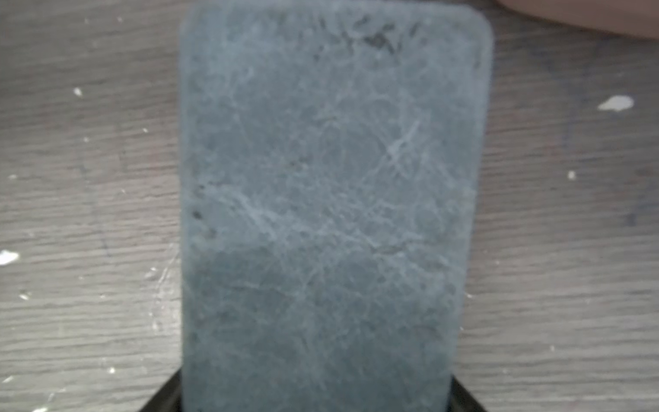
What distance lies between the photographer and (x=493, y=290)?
9.7 cm

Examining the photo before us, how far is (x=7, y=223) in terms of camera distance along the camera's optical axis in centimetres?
9.7

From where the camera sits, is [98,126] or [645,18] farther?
[98,126]

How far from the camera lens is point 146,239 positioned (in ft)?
0.319

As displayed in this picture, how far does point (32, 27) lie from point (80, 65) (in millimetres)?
18

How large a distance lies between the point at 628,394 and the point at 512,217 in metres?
0.072

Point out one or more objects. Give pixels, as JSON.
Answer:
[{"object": "closed grey-blue glasses case", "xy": [331, 212]}]

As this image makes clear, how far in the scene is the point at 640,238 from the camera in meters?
0.093

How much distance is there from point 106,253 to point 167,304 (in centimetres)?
2.6

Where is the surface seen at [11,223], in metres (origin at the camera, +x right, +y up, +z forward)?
(-0.110, -0.006, 0.097)

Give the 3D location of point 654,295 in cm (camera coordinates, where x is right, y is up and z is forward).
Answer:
(10.4, -2.7, 9.6)

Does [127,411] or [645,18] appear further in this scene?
[127,411]

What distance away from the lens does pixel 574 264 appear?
0.095 meters

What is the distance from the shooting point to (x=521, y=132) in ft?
0.292

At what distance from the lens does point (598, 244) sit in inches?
3.70

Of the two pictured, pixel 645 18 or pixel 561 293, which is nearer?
pixel 645 18

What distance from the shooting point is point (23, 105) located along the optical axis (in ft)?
0.297

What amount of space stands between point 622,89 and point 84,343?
0.634 feet
